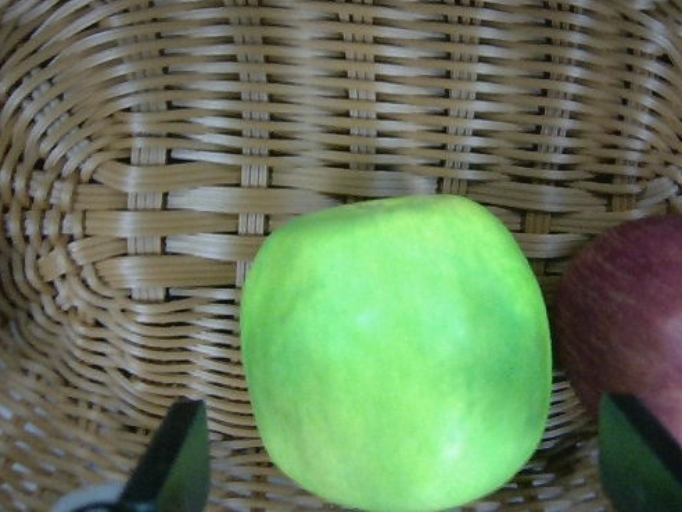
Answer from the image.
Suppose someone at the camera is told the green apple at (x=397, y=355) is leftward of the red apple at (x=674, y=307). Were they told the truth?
yes
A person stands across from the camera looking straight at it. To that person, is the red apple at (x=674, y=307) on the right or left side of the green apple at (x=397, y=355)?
left
